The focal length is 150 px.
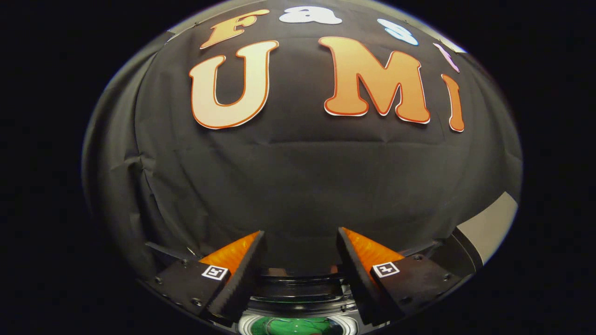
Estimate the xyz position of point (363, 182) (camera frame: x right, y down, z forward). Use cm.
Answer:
(19.2, 3.0, 44.6)

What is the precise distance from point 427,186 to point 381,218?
0.243 meters

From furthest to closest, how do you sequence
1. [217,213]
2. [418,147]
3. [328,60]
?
[217,213], [418,147], [328,60]

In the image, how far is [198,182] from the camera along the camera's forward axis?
47.2 centimetres

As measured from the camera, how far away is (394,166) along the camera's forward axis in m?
0.427

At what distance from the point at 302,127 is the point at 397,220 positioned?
0.525 meters

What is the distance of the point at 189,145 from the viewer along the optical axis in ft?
1.405

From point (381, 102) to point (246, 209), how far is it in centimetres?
59.2

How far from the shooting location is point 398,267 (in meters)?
0.062

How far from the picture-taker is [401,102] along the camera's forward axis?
35.5 centimetres

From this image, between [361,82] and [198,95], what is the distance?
530 mm

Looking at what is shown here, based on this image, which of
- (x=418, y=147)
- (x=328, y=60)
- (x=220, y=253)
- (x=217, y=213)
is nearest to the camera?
(x=220, y=253)

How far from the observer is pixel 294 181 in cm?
45.4

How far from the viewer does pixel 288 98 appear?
1.228ft

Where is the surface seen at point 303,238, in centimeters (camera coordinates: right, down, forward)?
(0.5, 28.0, 52.4)

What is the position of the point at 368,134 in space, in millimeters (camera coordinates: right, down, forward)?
(192, -129, 399)

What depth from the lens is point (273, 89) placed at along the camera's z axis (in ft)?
1.196

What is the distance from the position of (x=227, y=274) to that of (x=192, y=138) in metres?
0.535

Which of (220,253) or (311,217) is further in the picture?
(311,217)

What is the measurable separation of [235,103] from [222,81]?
12.0 cm

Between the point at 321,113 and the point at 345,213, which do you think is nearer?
the point at 321,113

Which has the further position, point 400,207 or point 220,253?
point 400,207

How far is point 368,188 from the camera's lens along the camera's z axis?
0.452m
